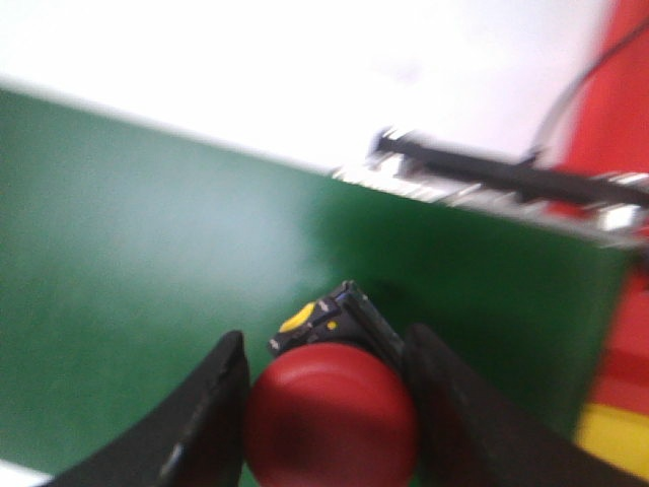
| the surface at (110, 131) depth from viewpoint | 20.9 centimeters |
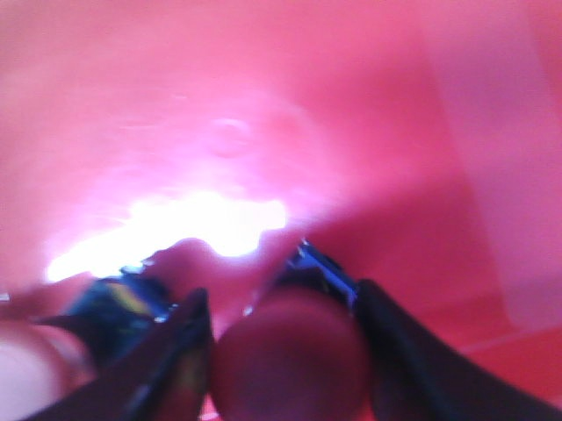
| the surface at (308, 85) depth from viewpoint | 16.6 centimeters |
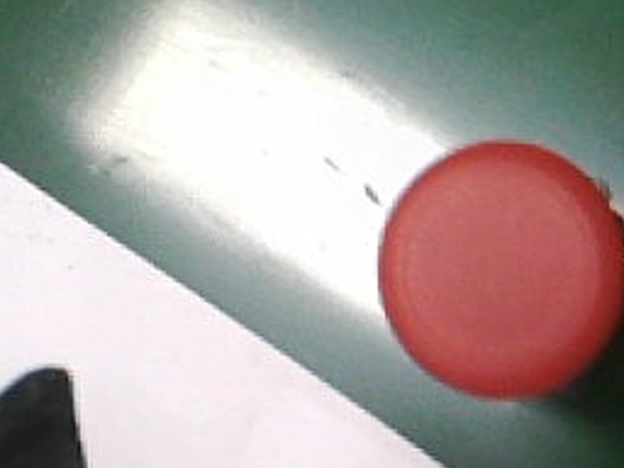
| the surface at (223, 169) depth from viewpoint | 27.2 centimeters |
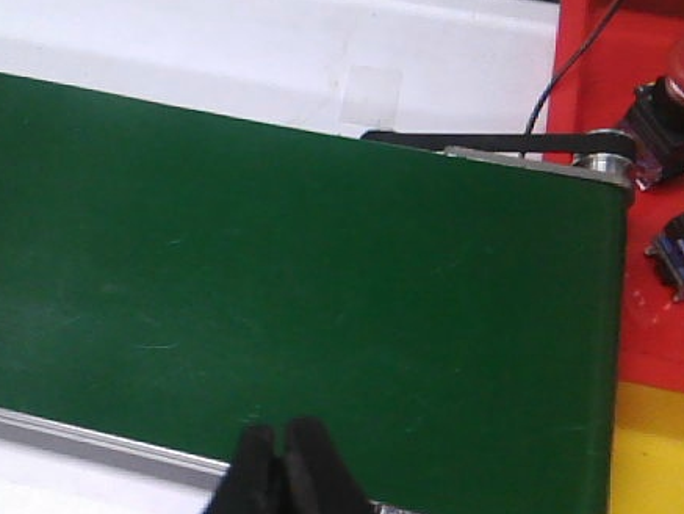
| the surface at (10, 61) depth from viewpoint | 44.0 centimeters |
